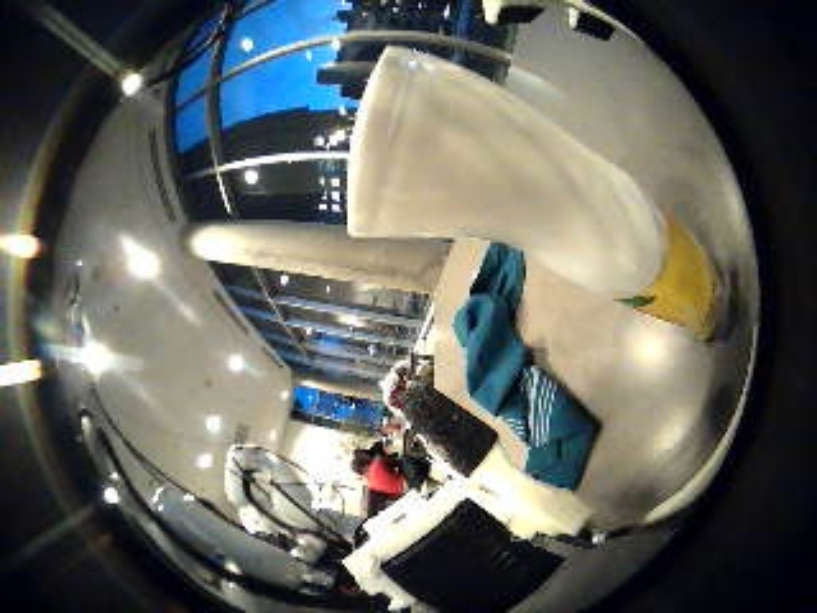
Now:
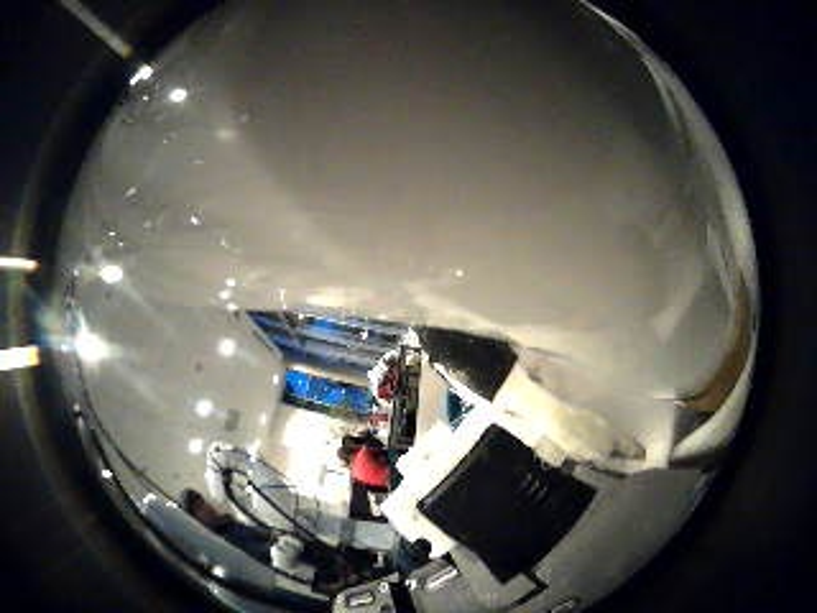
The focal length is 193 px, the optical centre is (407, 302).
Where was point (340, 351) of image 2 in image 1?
[349, 366]
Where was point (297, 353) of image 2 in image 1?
[306, 369]
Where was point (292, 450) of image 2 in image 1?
[302, 466]
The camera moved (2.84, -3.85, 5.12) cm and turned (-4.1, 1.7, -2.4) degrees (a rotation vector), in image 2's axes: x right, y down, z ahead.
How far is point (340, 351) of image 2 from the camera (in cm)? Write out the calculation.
In image 1: (349, 366)
Lens distortion: small
Corrected for the turn = (349, 366) rotated by (4.1, -1.7, 2.4) degrees = (342, 349)
Parallax in x = 342 - 340 = 2 px, too small to triangulate
Depth by eye ≈ 550.0 cm
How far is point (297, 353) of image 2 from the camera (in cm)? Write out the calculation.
In image 1: (306, 369)
Lens distortion: too large to triangulate
Depth by eye ≈ 574.6 cm
